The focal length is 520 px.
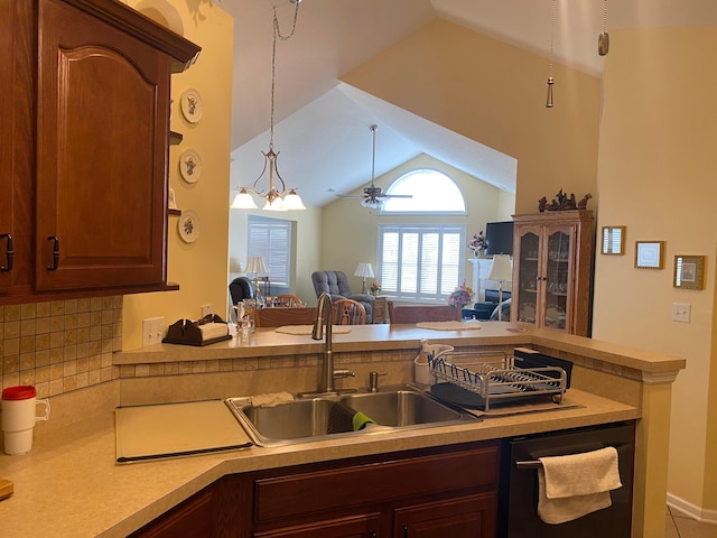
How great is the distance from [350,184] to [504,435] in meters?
9.06

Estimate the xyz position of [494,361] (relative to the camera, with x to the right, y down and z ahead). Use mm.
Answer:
(634, 431, 2438)

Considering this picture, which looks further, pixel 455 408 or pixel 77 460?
pixel 455 408

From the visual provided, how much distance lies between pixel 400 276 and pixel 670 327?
752 centimetres

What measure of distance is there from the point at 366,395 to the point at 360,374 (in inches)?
4.3

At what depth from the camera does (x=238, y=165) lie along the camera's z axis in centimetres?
744

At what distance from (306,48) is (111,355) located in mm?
3495

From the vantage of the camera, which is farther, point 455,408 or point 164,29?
point 455,408

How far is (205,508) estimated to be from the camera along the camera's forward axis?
1.38m

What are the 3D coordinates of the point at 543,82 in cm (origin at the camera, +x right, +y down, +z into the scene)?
(165, -166, 467)

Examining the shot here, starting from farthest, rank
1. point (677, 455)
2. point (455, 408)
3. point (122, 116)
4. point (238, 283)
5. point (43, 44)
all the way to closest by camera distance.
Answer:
point (238, 283), point (677, 455), point (455, 408), point (122, 116), point (43, 44)

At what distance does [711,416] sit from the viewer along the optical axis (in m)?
3.01

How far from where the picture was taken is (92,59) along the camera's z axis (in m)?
1.33

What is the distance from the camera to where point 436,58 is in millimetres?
5012

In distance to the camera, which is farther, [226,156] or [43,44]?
[226,156]

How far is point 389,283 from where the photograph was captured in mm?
10758

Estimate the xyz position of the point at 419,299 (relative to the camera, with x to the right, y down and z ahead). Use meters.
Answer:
(1.22, 0.61, 10.41)

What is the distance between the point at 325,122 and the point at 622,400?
6.08m

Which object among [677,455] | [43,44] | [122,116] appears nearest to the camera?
[43,44]

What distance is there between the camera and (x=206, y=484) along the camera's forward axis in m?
1.36

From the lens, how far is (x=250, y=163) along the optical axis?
24.7 feet

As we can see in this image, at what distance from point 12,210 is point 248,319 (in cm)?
120

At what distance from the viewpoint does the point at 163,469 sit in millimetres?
1349
